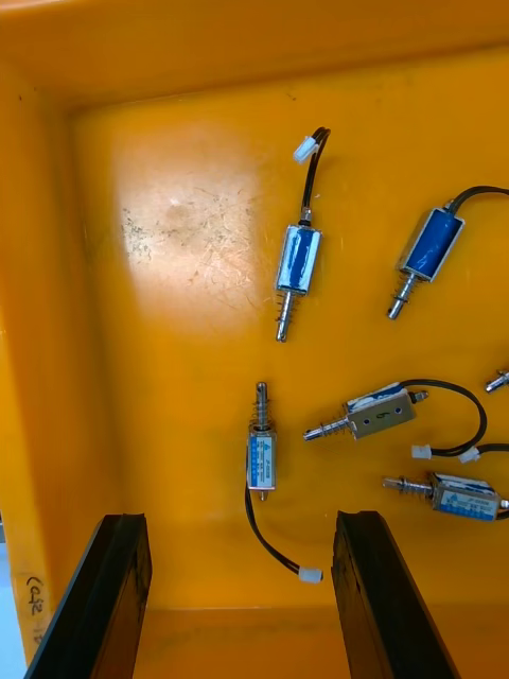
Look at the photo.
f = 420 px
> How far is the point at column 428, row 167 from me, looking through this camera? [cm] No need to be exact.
19 cm from the camera.
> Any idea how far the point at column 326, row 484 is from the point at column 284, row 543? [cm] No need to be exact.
~4 cm
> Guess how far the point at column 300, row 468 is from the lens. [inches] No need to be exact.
8 in from the camera.
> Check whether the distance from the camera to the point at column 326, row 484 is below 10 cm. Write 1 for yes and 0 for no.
0
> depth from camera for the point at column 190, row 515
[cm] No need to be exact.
Roughly 22 cm.
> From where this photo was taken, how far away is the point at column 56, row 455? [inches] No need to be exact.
Depth: 7 in.
